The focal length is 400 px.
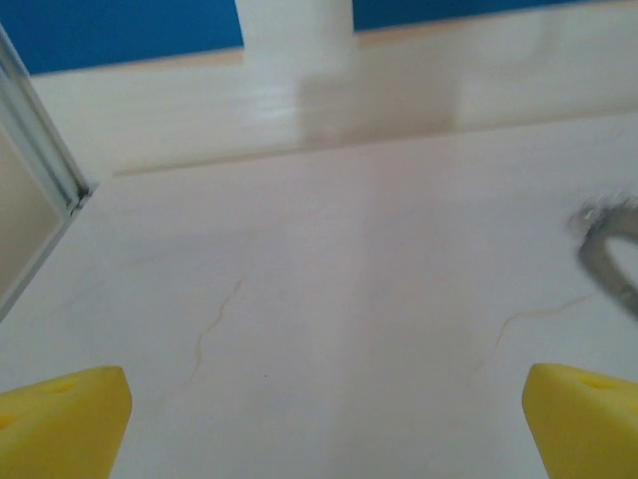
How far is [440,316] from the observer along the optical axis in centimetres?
28.6

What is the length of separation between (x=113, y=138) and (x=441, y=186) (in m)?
0.41

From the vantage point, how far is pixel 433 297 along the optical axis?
0.982 feet

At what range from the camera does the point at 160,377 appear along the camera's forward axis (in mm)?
274

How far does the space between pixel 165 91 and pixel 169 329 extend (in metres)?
0.30

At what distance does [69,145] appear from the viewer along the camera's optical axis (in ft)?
1.65

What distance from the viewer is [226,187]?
46.0 centimetres

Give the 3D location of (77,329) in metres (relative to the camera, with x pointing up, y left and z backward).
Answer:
(-0.073, 0.196, -0.318)

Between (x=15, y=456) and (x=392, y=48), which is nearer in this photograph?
(x=15, y=456)

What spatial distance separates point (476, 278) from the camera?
30.9cm

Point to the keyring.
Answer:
[612, 254]

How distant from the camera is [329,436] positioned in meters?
0.23

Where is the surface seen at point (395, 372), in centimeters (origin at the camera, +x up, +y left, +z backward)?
(-8.6, -5.0, -25.6)

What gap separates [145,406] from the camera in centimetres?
25.9

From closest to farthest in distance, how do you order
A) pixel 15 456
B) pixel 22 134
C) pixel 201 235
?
pixel 15 456, pixel 201 235, pixel 22 134

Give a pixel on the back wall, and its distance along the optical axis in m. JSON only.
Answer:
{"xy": [400, 88], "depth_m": 0.478}

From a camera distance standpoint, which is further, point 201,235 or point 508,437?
point 201,235

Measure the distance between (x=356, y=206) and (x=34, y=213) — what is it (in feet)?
1.29

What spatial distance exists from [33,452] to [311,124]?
47.3 cm
